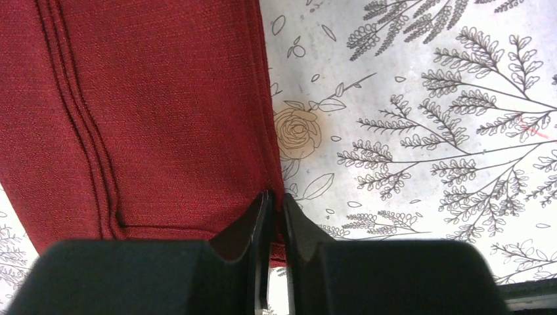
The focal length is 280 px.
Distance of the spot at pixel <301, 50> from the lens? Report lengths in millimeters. 123
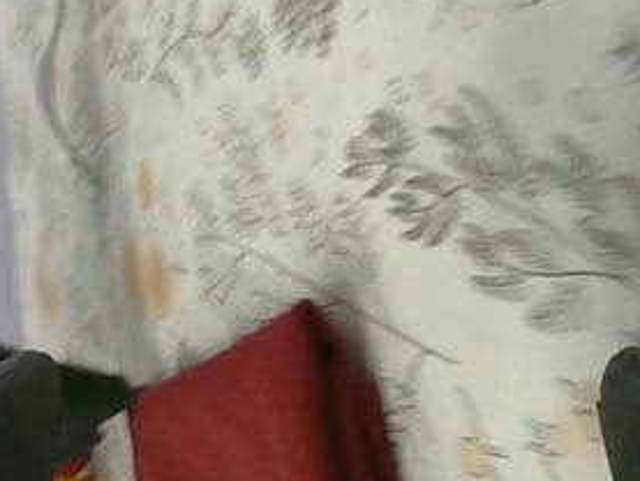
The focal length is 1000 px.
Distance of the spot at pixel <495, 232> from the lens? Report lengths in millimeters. 178
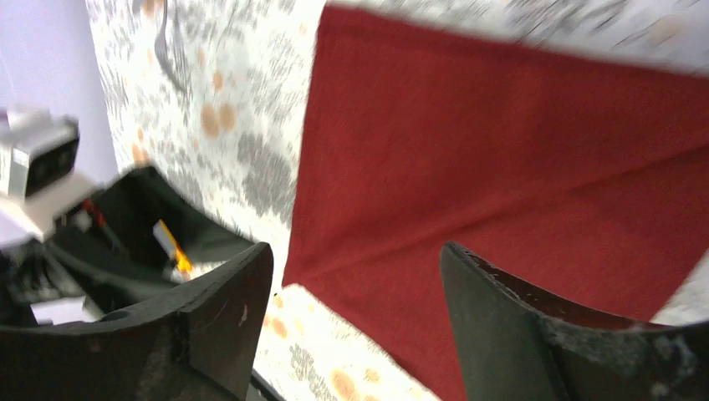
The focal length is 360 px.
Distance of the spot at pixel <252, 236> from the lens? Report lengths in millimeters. 417
